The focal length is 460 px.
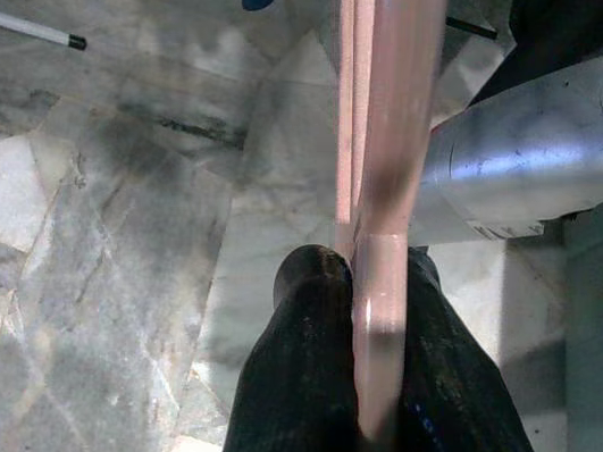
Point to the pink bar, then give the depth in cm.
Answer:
[391,140], 5.8 cm

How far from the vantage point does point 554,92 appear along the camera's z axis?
264 millimetres

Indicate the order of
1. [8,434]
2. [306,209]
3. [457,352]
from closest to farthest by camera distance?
[457,352] < [8,434] < [306,209]

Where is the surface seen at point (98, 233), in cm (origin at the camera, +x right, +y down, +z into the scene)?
(-36.3, 1.4, 83.8)

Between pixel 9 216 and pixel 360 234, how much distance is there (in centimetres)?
92.8

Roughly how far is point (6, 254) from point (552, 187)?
0.850 metres

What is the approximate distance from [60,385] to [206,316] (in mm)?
247

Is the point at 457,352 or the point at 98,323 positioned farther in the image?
the point at 98,323

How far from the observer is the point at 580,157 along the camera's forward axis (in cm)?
24.6

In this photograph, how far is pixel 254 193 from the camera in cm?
90.9

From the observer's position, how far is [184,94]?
0.972 m

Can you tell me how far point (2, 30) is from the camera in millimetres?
972

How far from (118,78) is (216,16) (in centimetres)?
26.9

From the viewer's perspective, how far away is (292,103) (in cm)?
100.2

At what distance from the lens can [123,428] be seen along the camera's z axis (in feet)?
2.376

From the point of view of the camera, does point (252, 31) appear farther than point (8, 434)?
Yes

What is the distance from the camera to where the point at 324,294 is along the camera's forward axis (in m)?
0.072

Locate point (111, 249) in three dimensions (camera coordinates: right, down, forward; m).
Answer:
(-0.336, 0.042, 0.831)
